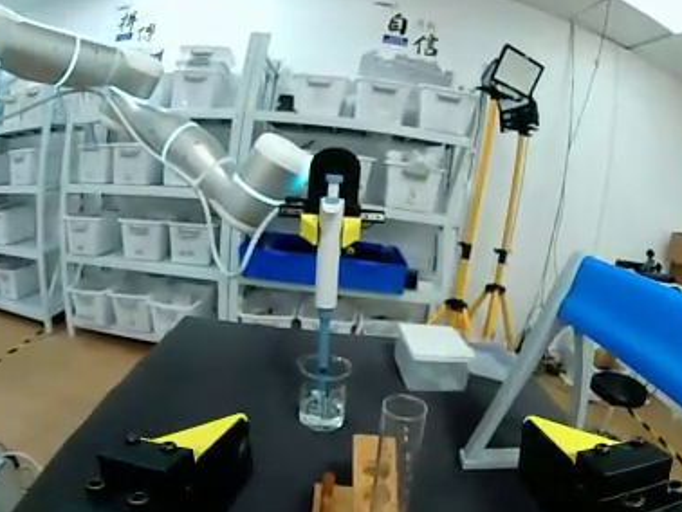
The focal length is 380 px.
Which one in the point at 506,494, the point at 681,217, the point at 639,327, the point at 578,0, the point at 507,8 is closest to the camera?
the point at 639,327

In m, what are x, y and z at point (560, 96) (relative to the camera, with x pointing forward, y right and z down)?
(2.209, 1.502, -1.180)

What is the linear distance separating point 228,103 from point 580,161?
2379mm

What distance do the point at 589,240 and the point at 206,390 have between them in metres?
2.780

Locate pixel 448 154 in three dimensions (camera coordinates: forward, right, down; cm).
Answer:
(222.7, 64.5, -63.8)

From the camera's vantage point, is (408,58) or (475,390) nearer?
(475,390)

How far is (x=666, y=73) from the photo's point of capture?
6.894 feet

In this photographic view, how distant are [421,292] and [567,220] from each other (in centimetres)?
132.7

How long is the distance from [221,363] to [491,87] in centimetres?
162.6

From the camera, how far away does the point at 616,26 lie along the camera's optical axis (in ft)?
6.139

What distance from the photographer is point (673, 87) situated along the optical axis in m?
2.117

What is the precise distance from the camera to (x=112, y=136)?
2.244m

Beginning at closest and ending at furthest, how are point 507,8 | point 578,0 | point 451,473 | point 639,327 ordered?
point 639,327 → point 451,473 → point 578,0 → point 507,8

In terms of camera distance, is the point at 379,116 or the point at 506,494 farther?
the point at 379,116

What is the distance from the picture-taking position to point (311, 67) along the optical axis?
223.7cm

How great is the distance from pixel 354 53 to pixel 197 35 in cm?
110.9

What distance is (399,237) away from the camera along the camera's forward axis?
2.412m

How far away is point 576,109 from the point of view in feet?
7.279

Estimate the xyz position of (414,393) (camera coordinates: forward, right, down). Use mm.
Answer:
(548, 109, 211)

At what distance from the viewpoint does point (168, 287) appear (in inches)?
84.58

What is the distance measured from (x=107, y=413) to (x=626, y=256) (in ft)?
10.660

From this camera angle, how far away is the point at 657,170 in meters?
2.262

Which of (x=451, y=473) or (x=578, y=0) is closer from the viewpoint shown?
(x=451, y=473)
